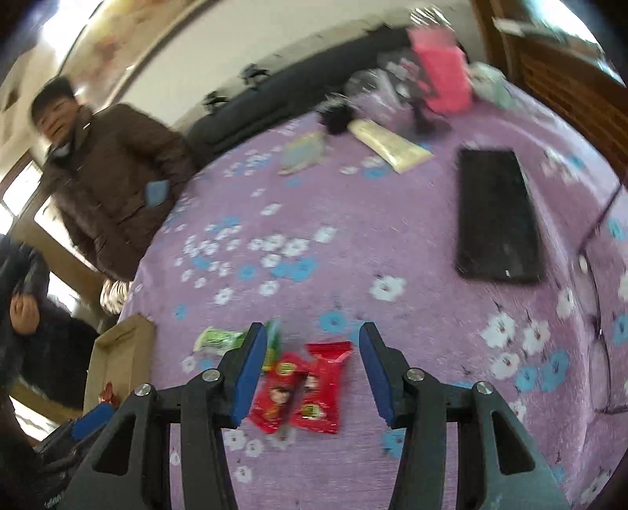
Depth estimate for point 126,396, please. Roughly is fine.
~25 cm
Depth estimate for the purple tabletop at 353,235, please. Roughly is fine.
~23 cm
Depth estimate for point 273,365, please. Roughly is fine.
~17 cm
